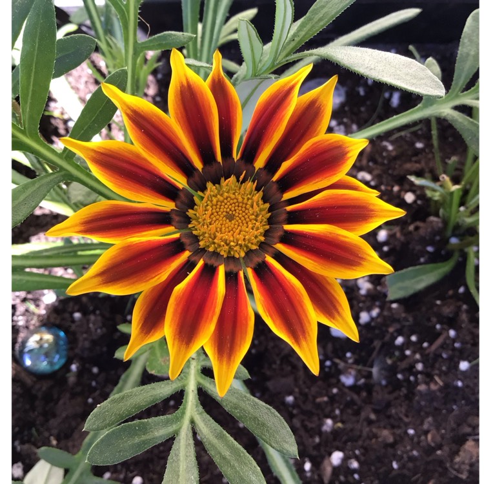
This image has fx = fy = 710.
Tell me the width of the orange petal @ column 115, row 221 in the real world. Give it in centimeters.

1.0

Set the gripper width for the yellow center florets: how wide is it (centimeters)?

2.1

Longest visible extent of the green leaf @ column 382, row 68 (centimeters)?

3.6

